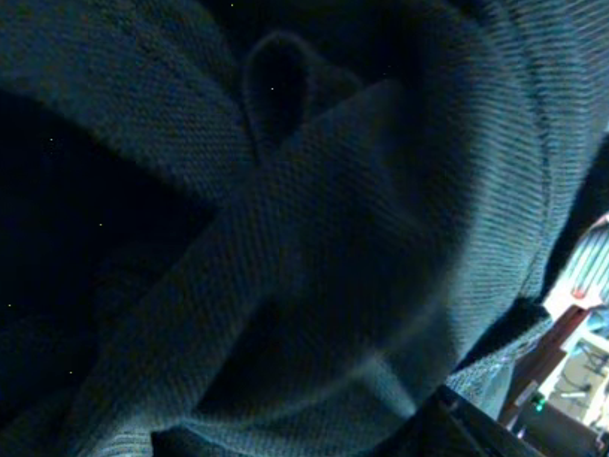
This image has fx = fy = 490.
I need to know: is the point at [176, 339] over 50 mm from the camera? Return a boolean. true
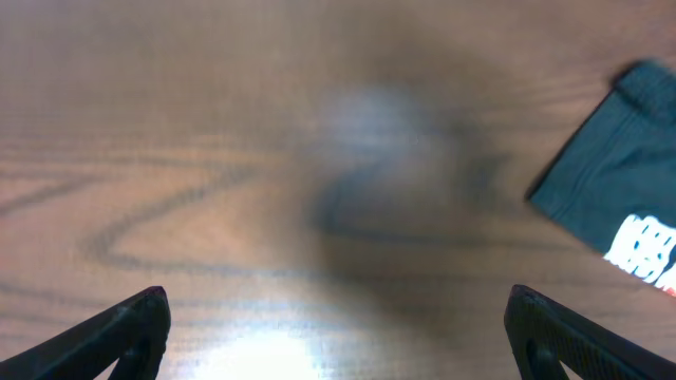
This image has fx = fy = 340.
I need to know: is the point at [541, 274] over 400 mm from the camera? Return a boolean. false
